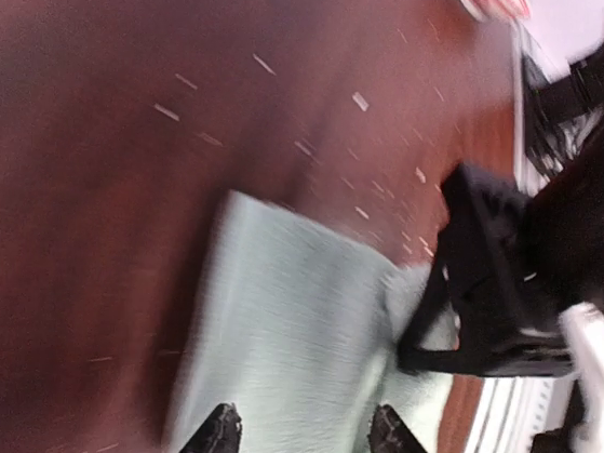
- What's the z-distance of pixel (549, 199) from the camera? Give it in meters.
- 0.102 meters
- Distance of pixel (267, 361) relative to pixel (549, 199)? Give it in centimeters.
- 13.7 centimeters
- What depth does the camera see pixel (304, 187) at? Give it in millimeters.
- 194 millimeters
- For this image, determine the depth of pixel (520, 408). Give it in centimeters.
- 25.1 centimeters
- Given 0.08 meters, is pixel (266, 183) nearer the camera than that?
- no
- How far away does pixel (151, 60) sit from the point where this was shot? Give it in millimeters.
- 167 millimeters
